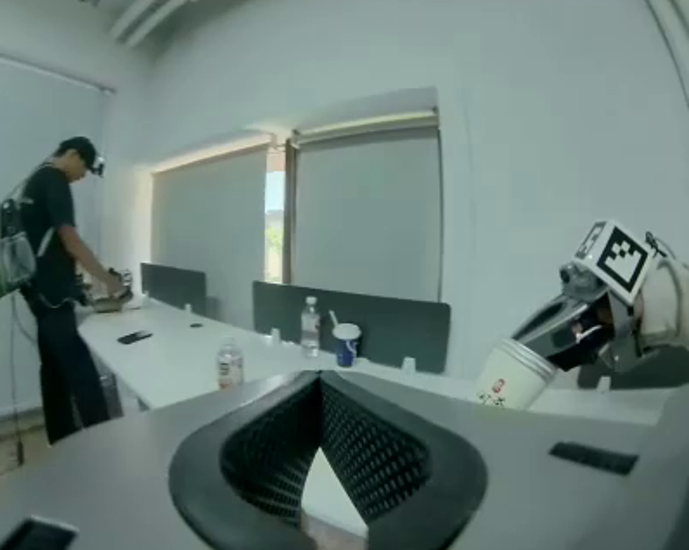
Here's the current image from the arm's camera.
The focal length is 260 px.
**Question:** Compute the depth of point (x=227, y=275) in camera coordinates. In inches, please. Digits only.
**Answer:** 56.5

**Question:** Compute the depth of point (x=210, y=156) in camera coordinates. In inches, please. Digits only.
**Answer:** 56.6

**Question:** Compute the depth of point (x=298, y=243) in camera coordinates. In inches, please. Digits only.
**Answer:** 49.2

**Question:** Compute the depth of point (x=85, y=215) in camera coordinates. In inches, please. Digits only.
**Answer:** 52.9

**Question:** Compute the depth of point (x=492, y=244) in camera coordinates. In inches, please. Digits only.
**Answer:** 32.8

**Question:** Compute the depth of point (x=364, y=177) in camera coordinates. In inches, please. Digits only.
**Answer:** 43.2

